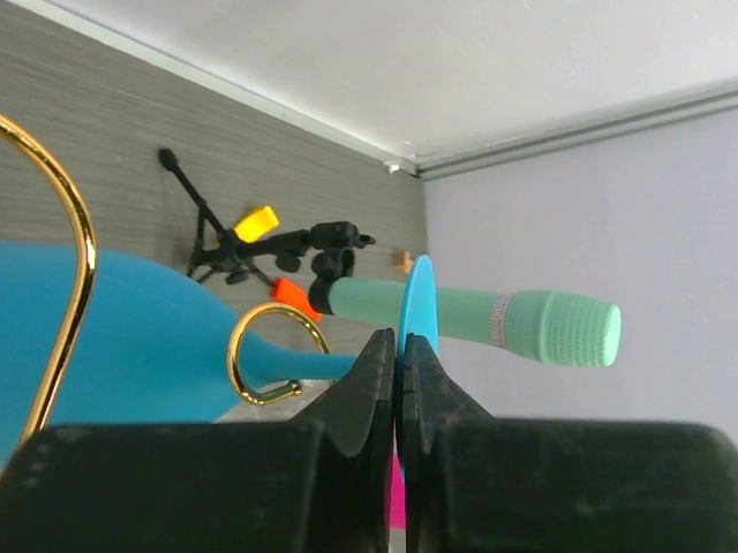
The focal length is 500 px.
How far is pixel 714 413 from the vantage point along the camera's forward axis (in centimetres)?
67.1

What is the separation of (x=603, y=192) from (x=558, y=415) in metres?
0.371

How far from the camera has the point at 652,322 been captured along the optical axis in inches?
28.59

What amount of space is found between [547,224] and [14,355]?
31.30 inches

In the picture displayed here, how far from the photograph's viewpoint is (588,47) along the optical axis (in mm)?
560

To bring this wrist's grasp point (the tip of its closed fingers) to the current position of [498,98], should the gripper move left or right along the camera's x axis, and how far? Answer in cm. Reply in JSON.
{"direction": "right", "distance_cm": 17.3}

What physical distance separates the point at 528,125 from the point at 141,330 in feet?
2.453

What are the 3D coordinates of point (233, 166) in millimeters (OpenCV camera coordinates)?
(-153, -126, 581)

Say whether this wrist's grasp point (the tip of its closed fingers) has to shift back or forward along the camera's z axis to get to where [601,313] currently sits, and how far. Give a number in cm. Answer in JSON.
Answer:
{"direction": "forward", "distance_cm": 11.9}

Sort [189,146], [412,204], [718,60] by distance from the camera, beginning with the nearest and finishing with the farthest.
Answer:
1. [189,146]
2. [718,60]
3. [412,204]

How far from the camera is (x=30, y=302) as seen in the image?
0.543 ft

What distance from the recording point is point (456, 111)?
722mm

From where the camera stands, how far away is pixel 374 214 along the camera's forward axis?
79.9 cm

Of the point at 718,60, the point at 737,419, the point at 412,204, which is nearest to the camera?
the point at 718,60

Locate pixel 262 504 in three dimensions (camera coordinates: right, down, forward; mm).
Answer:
(-7, 14, 31)

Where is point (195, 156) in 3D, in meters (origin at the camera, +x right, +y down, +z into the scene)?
(-0.183, -0.128, 0.541)

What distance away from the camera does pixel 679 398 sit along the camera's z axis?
0.698m

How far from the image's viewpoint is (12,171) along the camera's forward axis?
40.5 cm

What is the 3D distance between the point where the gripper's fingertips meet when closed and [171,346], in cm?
7.3

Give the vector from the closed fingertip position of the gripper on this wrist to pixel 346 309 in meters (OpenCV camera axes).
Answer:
(-0.024, 0.006, 0.226)

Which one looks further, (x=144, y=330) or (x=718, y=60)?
(x=718, y=60)

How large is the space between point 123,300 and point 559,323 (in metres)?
0.217

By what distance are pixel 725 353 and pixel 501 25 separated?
546 mm

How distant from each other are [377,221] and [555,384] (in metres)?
0.398

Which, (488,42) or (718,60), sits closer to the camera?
(488,42)

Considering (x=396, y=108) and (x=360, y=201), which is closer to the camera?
(x=396, y=108)

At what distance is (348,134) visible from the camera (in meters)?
0.768
